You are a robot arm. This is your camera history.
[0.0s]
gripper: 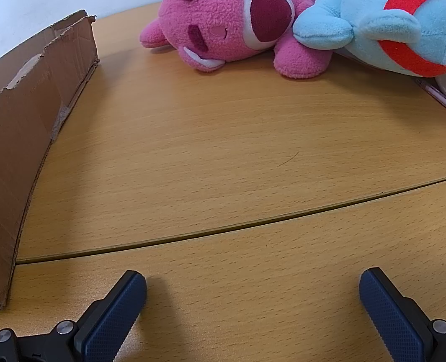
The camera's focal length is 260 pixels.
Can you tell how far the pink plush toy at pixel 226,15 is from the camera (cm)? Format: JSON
{"result_cm": 20.4}
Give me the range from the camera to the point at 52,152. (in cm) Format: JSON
{"result_cm": 20.6}
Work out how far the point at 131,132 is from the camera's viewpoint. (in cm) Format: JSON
{"result_cm": 20.5}
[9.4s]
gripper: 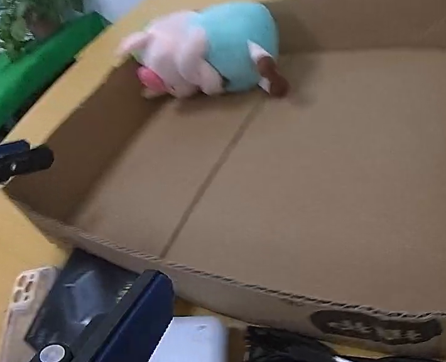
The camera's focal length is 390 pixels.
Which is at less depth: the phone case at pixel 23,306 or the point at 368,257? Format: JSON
{"result": "point at 368,257"}
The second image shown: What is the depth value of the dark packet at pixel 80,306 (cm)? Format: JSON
{"result_cm": 27.5}
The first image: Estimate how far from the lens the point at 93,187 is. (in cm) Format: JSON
{"result_cm": 17.1}
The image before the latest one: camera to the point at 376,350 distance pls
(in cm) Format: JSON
{"result_cm": 8.6}
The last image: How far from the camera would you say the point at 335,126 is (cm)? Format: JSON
{"result_cm": 34.5}
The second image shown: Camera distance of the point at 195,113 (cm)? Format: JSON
{"result_cm": 45.7}
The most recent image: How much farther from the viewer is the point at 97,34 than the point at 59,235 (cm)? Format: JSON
{"result_cm": 99.3}
